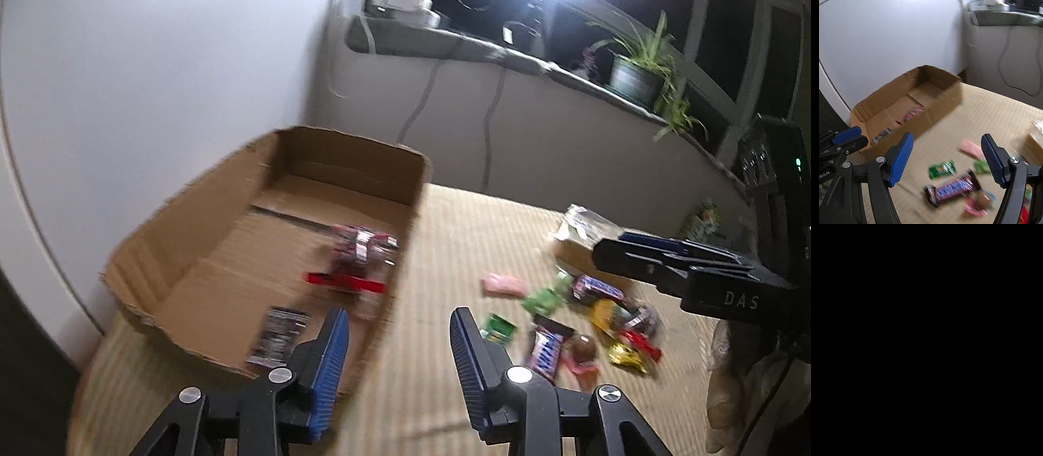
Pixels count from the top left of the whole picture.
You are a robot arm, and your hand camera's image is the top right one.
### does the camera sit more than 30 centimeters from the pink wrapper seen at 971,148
No

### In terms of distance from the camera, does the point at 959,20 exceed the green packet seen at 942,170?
Yes

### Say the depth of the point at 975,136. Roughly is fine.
22 centimeters

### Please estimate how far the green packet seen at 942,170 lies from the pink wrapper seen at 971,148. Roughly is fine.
6 centimeters

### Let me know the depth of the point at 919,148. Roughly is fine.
24 centimeters

